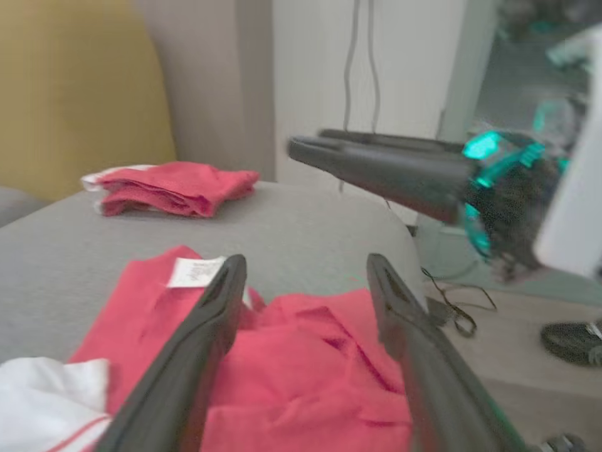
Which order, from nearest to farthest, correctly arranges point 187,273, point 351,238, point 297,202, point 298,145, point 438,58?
point 298,145, point 187,273, point 351,238, point 297,202, point 438,58

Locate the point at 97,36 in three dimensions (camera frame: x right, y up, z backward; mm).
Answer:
(-365, 341, -550)

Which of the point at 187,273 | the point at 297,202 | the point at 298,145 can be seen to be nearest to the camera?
the point at 298,145

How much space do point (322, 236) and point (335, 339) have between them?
0.180 meters

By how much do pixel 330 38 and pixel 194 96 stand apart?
1.400 feet

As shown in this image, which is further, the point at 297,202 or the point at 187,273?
the point at 297,202

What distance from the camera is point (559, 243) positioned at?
90mm

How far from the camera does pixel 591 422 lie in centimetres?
55.0

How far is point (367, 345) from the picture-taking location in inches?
6.67

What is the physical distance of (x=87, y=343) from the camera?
184 millimetres

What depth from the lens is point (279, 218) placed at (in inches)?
14.80

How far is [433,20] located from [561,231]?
0.938 meters

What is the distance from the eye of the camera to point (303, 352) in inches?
6.46

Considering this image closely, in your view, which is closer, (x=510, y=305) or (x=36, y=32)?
(x=36, y=32)

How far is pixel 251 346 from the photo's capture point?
168mm

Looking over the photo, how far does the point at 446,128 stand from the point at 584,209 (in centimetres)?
88.8

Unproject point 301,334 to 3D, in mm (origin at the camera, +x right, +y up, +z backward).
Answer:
(0, -62, -172)

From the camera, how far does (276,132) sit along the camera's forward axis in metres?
1.024

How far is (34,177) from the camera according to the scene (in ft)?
1.931

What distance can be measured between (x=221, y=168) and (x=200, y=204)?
538 mm

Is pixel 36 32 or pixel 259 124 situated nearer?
pixel 36 32

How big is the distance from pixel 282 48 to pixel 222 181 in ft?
2.311

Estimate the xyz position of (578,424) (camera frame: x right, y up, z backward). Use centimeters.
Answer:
(54.2, -38.7, -54.6)
